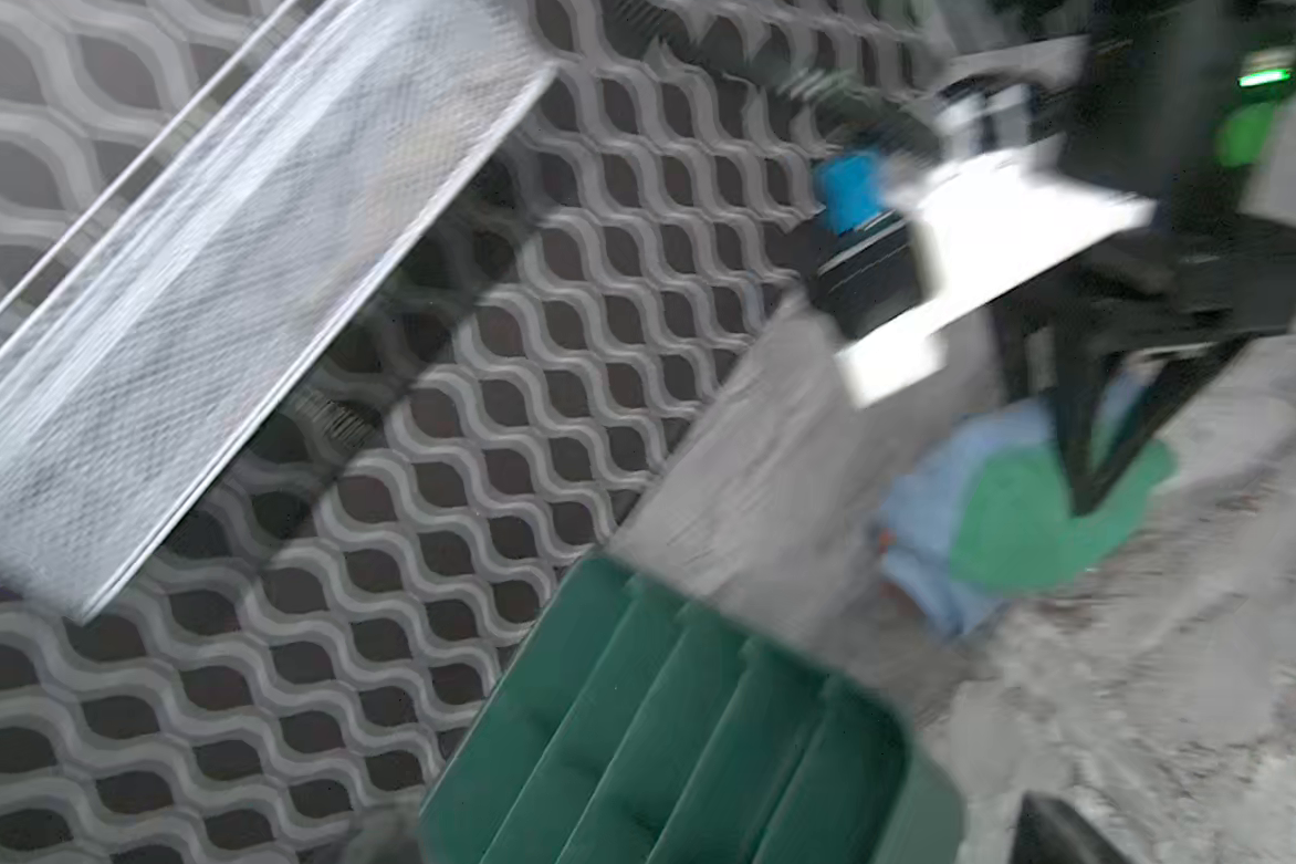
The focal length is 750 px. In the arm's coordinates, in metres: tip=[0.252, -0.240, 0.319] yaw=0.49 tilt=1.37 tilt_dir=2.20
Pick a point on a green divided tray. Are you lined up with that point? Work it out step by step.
Green divided tray: pixel (689, 822)
Spot straight below the gripper: below the image
Error right in the image: about -0.198 m
Error up in the image: about 0.144 m
Image right, in the arm's axes = (cos(yaw), sin(yaw)) = (cos(0.49), sin(0.49)) = (0.882, 0.471)
Image up, in the arm's axes = (-sin(yaw), cos(yaw)) = (-0.471, 0.882)
Move = error right * image right + error up * image up = -0.198 * (0.882, 0.471) + 0.144 * (-0.471, 0.882) = (-0.242, 0.034) m
Goal = tip + move = (0.252, -0.240) + (-0.242, 0.034) = (0.010, -0.206) m
Distance to move = sqrt((-0.242)^2 + 0.034^2) = 0.244 m
Lined up (within 0.02 m)? 0.244 >= 0.02, so no
